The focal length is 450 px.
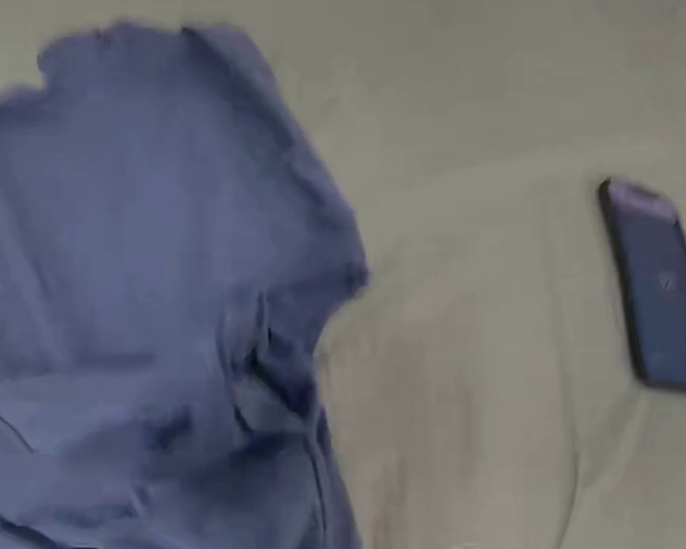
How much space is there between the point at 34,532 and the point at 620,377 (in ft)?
1.066

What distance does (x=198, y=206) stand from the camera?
244 mm

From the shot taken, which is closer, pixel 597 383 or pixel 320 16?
pixel 597 383

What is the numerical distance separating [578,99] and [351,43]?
7.60 inches

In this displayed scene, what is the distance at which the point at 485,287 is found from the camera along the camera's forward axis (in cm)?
24.0

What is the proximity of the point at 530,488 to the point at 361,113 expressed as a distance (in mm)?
250

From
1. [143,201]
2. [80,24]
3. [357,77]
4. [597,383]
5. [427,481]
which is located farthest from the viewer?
[80,24]

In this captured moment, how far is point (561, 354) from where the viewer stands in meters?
0.226

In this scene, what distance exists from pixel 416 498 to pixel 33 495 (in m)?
0.186

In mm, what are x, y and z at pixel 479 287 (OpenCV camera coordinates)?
(75, 5, 240)

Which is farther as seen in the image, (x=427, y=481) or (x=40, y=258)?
(x=40, y=258)

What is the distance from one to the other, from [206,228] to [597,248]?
0.788 ft

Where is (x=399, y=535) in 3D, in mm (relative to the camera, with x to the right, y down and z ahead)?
(28, 113, 174)

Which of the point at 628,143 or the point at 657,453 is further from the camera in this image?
the point at 628,143

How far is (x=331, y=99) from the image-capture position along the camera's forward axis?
1.000ft

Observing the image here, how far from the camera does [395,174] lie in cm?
27.4

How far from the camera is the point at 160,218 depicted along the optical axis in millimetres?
238

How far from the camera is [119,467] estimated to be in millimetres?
179

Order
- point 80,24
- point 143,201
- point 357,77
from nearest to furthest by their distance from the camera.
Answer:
point 143,201, point 357,77, point 80,24

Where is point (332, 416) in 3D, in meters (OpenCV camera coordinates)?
(-0.004, 0.065, 0.198)

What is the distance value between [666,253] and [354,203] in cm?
22.1

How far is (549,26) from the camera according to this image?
0.400 meters

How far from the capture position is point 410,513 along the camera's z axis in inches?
7.04
